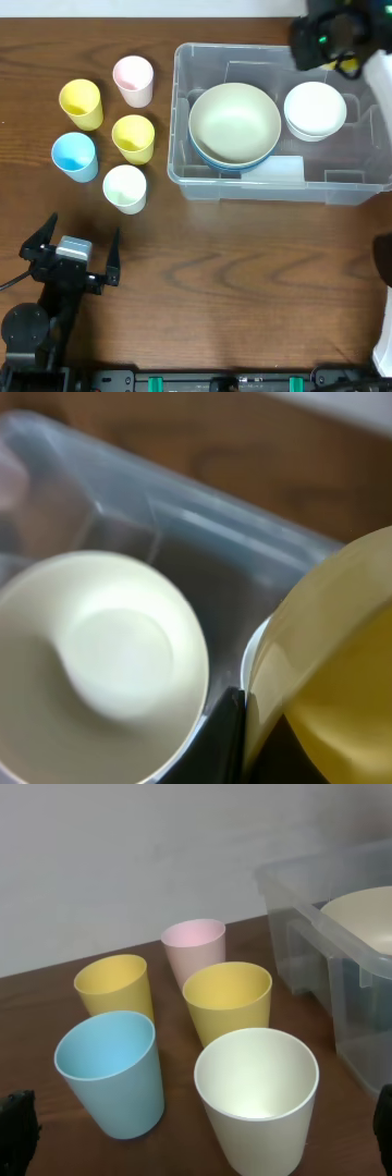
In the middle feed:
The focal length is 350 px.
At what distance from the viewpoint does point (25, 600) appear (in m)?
0.284

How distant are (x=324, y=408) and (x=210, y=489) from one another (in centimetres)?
15.0

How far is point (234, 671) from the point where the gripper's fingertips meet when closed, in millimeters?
253

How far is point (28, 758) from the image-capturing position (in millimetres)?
271

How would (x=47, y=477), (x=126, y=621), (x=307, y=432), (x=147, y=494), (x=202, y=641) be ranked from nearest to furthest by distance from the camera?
(x=202, y=641), (x=147, y=494), (x=126, y=621), (x=307, y=432), (x=47, y=477)

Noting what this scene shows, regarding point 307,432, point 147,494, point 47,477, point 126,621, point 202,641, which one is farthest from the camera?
point 47,477

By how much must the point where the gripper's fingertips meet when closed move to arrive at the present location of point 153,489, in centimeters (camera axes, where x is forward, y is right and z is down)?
(19.1, -4.5, -11.2)

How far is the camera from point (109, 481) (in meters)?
0.288

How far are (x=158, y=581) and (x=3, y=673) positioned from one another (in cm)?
13.7

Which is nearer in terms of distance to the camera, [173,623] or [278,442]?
[173,623]

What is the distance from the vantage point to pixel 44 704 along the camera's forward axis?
0.306 meters

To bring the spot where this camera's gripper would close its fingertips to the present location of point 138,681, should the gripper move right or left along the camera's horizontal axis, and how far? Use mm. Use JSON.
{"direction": "left", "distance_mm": 62}

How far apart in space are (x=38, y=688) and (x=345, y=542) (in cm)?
30.8

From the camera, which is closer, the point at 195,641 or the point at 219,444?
the point at 195,641

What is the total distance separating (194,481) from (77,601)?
6.45 inches

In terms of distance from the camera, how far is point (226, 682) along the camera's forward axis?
34.1cm

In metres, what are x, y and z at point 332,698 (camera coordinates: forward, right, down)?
(0.123, 0.050, 0.040)

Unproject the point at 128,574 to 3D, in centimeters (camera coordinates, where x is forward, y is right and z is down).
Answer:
(28.9, -5.1, -1.1)

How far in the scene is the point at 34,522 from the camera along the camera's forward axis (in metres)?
0.383

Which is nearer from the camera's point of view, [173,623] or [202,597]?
[173,623]

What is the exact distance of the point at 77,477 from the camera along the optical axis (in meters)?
0.382

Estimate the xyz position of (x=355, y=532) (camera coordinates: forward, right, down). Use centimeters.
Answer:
(34.1, 16.2, -5.7)

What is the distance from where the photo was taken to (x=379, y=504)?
34.0cm

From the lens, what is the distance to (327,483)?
350 mm

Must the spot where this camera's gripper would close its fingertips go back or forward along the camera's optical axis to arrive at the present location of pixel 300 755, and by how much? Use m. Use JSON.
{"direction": "back", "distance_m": 0.037}

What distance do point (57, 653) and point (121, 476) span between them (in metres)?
0.164

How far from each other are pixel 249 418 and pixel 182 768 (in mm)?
377
